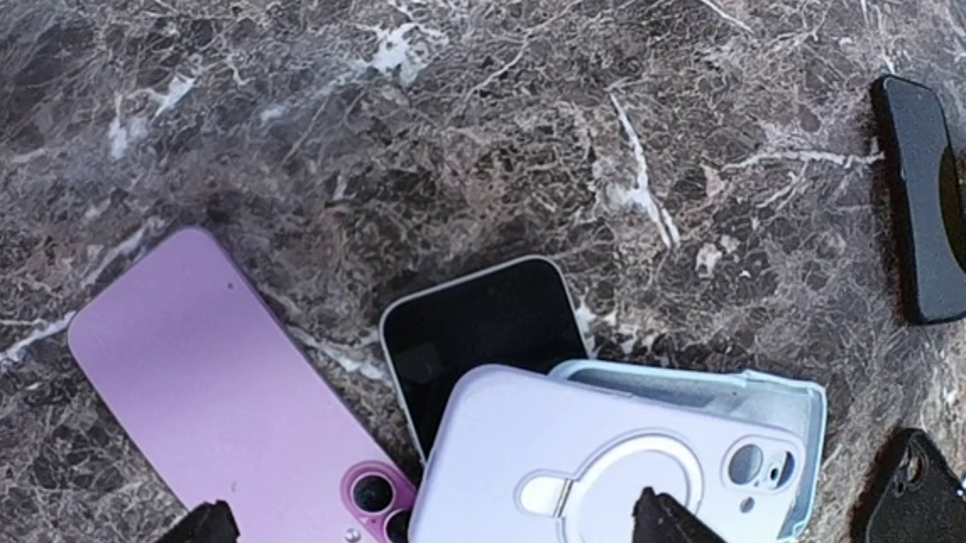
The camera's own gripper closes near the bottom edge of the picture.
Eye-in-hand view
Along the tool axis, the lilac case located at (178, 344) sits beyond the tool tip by 9 centimeters.
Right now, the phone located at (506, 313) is 12 centimeters from the gripper tips.
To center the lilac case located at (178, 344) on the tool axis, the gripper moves 9 centimeters to the left and 3 centimeters down.
